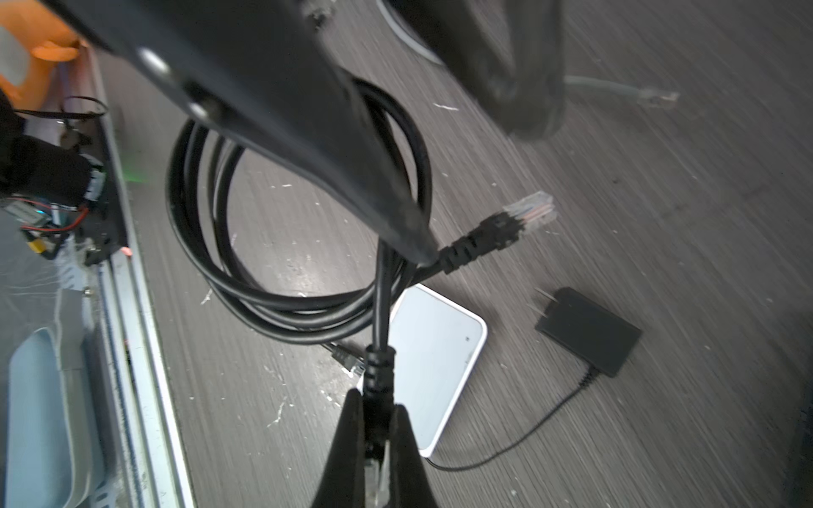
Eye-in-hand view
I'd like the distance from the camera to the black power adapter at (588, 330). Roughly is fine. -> Its depth is about 19 cm.
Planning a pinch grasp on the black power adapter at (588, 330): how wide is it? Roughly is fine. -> I'd put it at 3 cm.
